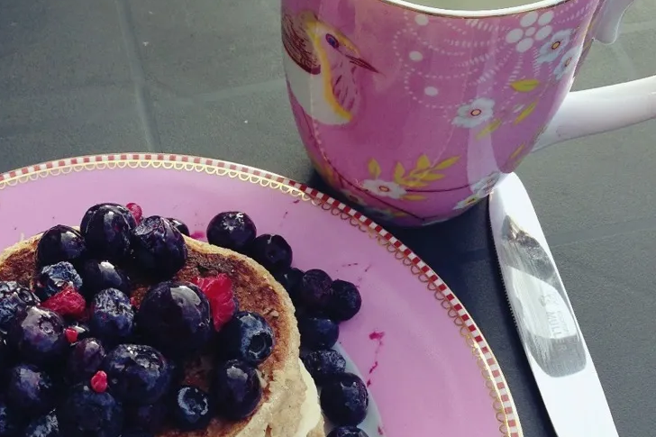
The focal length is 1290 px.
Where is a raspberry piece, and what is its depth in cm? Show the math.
Location: (218, 297)
Edges: (212, 276), (226, 323)
Apparent size = √((226 - 212)² + (323 - 276)²) = 49 px
True size ≈ 1.1 cm
Distance from the camera = focal length · true size / apparent size = 1290 · 1.1 / 49 = 29.0 cm
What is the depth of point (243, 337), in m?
0.29
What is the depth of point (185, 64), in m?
0.43
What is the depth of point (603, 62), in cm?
42.0
